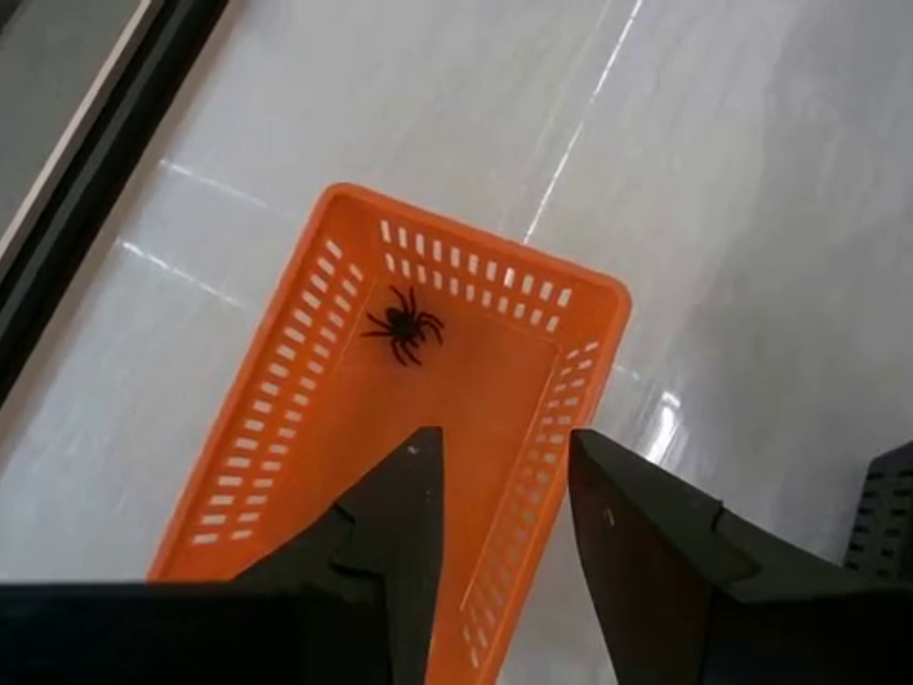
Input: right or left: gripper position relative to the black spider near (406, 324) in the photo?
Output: right
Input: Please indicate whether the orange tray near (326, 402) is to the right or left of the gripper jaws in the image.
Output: left
